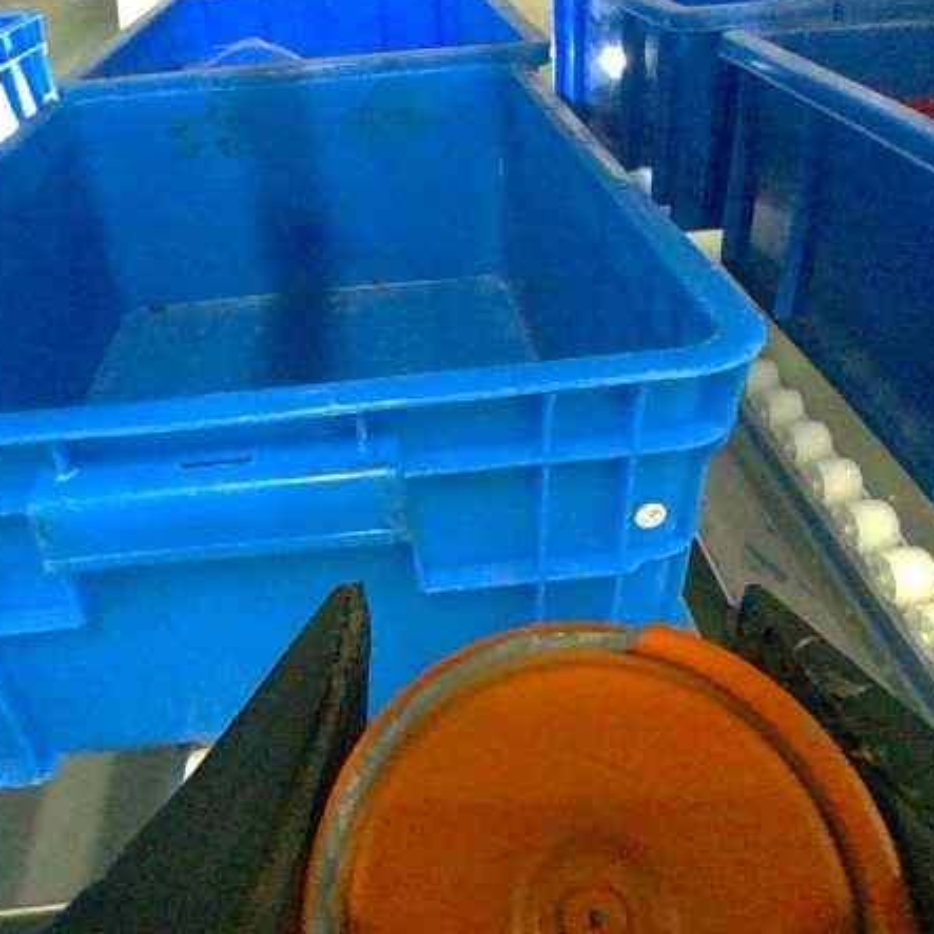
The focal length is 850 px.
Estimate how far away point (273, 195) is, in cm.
61.2
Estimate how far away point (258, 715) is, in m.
0.074
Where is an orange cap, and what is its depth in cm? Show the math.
Position in the image: (572, 776)
Opposite edges: (340, 780), (859, 780)
Apparent size = 859 - 340 = 519 px
Actual size ≈ 4.1 cm
Depth = focal length * actual size / apparent size = 850 * 4.1 / 519 = 6.7 cm
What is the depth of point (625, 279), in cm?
34.3
